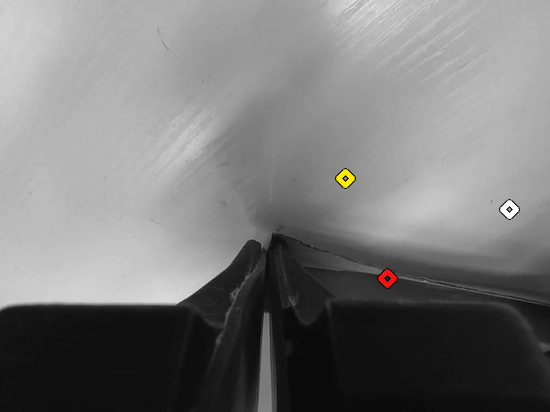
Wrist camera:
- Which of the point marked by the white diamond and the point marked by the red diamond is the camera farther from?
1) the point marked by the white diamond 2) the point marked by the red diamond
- 2
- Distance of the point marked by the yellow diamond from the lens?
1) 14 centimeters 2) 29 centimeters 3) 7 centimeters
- 1
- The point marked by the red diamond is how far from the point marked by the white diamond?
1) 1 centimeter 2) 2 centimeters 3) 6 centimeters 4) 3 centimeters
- 3
